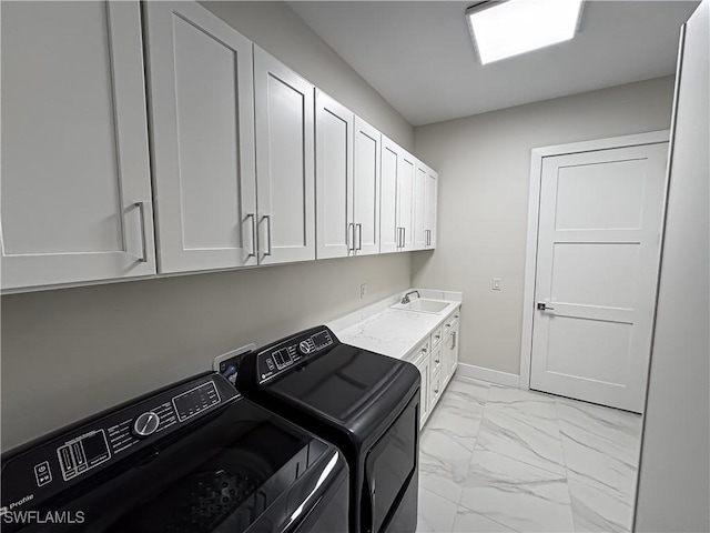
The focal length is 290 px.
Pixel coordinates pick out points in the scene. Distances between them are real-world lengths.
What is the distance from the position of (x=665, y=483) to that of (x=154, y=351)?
1.78m

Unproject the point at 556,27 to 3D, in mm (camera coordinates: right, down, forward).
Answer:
(1265, -1502, 1805)

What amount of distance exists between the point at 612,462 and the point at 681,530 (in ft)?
5.74

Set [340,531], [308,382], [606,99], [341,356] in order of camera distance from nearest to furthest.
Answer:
[340,531] < [308,382] < [341,356] < [606,99]

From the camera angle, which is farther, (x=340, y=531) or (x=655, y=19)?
(x=655, y=19)

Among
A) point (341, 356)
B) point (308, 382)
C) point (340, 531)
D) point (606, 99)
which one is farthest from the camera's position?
point (606, 99)

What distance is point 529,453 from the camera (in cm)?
213

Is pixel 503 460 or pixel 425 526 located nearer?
pixel 425 526

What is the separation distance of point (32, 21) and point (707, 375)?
168 centimetres

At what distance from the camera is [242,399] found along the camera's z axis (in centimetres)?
105

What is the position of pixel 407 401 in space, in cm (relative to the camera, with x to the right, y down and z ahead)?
(24, 61, 130)

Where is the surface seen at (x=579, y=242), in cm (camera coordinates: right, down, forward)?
(211, -22, 270)

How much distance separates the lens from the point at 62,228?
0.63 m

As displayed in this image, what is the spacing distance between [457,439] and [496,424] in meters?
0.43

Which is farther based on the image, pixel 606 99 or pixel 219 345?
pixel 606 99

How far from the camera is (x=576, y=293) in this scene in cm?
276

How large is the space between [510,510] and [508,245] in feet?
7.25

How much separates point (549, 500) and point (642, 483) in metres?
0.88

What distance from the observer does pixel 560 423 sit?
8.16 ft

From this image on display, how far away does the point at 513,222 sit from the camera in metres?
2.96

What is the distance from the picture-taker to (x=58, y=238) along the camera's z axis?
620mm

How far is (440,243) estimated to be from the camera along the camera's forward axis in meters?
3.34

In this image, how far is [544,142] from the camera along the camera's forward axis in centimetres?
279
